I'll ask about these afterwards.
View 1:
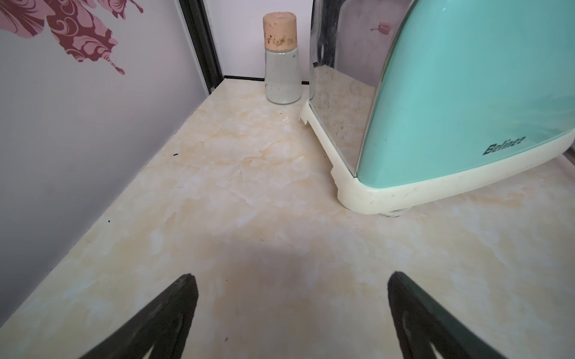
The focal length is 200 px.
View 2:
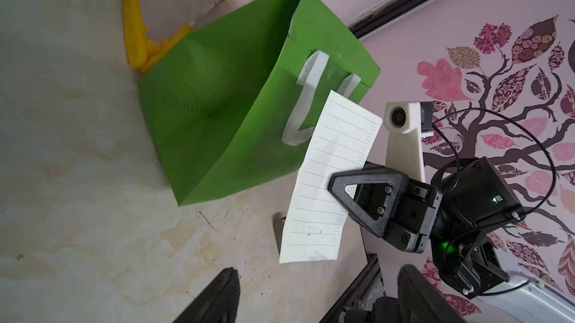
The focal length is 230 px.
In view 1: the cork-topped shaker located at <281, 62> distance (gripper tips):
31.2 cm
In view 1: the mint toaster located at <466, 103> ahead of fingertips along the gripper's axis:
7.5 cm
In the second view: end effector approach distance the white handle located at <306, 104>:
19.1 cm
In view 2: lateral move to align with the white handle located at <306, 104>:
Left by 1.1 cm
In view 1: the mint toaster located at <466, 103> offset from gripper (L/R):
Right by 11.7 cm
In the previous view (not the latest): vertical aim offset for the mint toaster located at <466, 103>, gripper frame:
Up by 6.7 cm
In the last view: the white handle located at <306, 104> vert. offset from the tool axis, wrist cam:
Up by 1.7 cm
